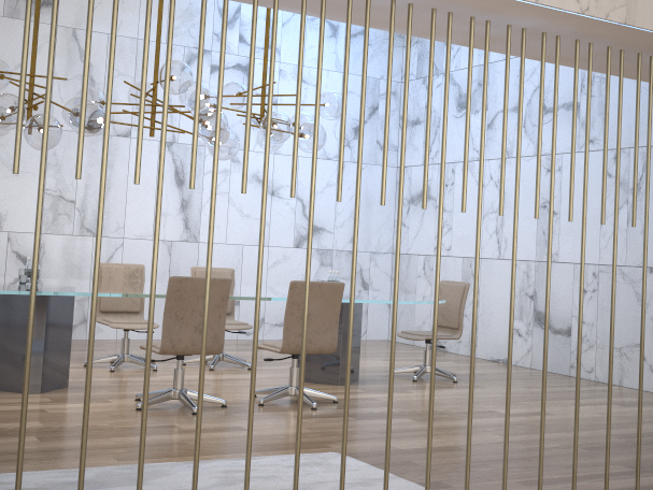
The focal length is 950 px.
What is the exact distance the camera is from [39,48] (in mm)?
11226

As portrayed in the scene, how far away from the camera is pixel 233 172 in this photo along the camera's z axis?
12522 mm

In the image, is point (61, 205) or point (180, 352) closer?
point (180, 352)

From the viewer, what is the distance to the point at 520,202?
11.5 metres

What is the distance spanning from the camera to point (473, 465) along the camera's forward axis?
19.1 ft

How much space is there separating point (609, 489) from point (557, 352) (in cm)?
553

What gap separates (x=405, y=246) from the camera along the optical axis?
1354cm

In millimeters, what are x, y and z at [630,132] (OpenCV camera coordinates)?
(3221, -1189, 10014)

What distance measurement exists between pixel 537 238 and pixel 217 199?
4110mm

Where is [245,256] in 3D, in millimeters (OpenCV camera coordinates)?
(-1065, 145, 12642)

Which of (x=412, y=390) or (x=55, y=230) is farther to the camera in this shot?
(x=55, y=230)

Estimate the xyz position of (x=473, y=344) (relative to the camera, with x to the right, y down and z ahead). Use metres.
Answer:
(0.73, 0.49, 4.76)

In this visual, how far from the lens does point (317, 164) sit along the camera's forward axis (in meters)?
13.2

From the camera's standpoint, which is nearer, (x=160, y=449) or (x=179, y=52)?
(x=160, y=449)

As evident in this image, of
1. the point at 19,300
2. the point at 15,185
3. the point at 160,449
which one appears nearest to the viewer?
the point at 160,449

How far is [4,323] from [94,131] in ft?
5.48

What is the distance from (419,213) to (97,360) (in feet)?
18.1

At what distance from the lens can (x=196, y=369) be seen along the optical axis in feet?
31.2

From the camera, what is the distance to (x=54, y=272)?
37.4 ft

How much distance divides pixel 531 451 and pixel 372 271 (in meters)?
7.41

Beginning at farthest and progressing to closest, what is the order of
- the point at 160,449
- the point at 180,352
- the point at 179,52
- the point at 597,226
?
the point at 179,52, the point at 597,226, the point at 180,352, the point at 160,449

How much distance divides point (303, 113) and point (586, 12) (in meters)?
4.78

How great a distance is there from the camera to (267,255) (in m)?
12.8
